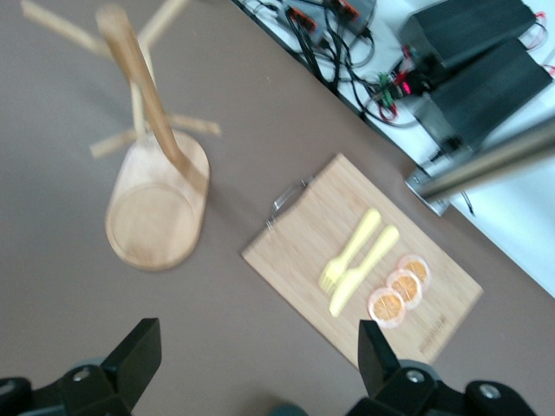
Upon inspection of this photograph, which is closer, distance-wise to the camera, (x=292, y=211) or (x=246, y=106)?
(x=292, y=211)

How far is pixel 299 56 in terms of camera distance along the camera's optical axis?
0.612 meters

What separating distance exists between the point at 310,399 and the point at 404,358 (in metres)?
0.157

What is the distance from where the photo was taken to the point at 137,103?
327 mm

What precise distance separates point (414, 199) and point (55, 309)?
588mm

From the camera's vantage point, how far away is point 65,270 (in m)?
0.485

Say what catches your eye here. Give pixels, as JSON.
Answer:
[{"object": "cup", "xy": [290, 410]}]

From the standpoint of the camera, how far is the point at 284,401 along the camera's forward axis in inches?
19.39

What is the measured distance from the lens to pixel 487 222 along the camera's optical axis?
60.7 cm

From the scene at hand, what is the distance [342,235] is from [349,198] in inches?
2.51

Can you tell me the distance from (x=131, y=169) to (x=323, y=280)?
0.342m

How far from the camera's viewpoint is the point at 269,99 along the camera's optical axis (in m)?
0.588

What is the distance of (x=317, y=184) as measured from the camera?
552 mm

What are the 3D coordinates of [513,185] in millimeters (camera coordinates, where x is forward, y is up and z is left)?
(630, 50, -442)

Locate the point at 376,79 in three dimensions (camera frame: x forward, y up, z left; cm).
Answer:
(62.7, 24.8, -18.1)

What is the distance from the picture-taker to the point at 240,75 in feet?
1.933

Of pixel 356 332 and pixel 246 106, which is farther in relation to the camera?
pixel 246 106
